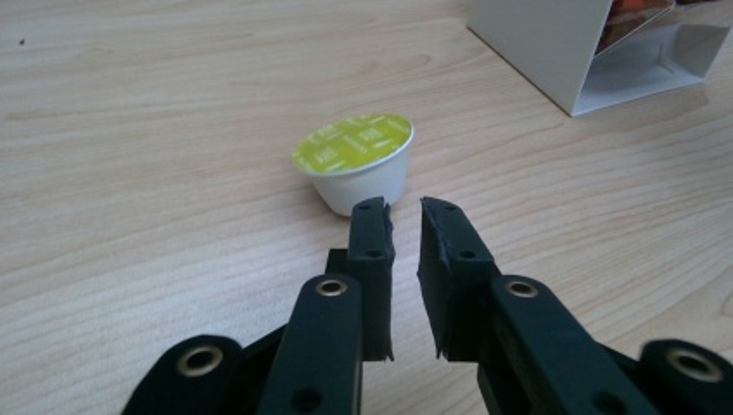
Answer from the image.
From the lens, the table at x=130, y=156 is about 19.1 centimetres away.
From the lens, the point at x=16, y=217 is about 16.4 centimetres away.
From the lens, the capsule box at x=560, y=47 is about 23.4 centimetres away.
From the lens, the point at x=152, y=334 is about 13.8 centimetres away.
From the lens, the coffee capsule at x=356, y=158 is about 15.5 centimetres away.
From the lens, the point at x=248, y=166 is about 19.4 centimetres away.
